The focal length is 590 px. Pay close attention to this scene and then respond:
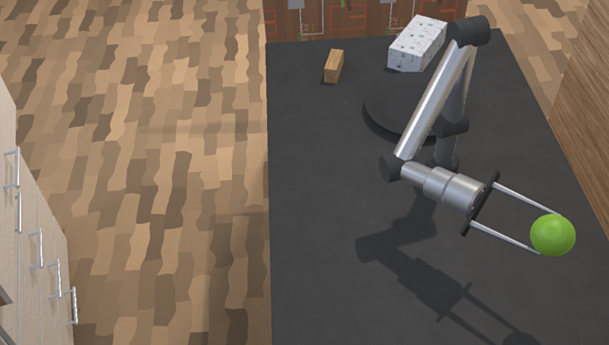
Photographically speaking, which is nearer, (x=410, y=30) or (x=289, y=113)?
(x=289, y=113)

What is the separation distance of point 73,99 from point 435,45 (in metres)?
1.662

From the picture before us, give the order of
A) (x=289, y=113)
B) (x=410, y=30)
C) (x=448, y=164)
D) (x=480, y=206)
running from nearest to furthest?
(x=480, y=206), (x=448, y=164), (x=289, y=113), (x=410, y=30)

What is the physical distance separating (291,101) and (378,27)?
0.697 meters

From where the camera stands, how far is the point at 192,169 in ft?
7.338

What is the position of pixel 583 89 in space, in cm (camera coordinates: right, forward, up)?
(79.8, 170.8, 23.7)

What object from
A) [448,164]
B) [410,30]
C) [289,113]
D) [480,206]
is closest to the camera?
[480,206]

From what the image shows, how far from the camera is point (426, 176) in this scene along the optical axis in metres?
1.055

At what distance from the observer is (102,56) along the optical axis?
9.085 feet

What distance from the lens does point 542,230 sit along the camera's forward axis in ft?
3.032

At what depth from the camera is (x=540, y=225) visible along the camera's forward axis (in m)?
0.929

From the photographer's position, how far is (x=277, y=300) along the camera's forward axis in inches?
43.03

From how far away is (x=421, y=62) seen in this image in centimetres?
151.2

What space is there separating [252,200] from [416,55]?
87.5cm

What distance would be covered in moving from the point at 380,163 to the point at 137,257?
113.6 centimetres

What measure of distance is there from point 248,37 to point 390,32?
3.191ft

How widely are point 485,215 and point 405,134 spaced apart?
27.4cm

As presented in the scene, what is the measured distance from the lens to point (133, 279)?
1.905 m

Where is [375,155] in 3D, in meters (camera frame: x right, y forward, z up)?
(0.161, 1.343, 0.038)

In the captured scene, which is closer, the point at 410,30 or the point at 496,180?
the point at 496,180

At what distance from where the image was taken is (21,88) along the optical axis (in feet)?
8.593

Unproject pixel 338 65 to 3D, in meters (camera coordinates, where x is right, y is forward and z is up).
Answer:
(0.087, 1.516, 0.274)
